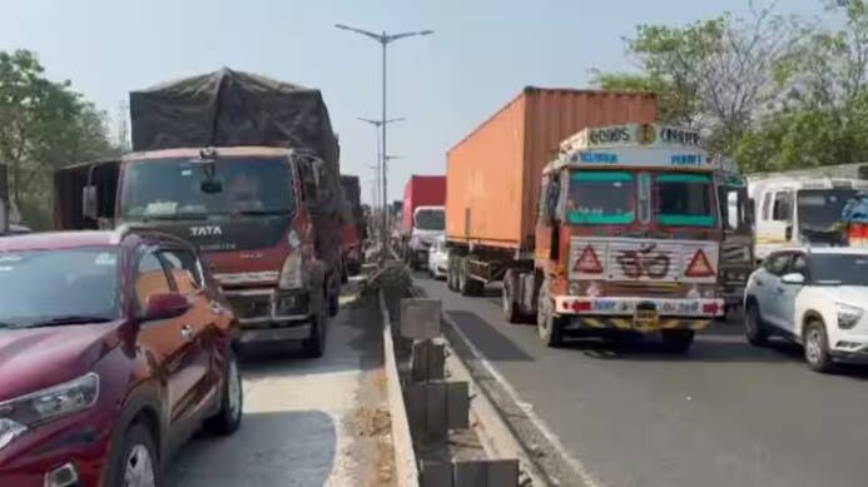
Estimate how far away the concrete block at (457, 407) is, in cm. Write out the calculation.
Endpoints: (458, 380), (458, 429)
Real size ≈ 38.6 cm
Size in the image = 429 - 380 = 49 px
Focal length ≈ 1020 px
Depth = focal length · real size / size in the image = 1020 · 38.6 / 49 = 803.5 cm
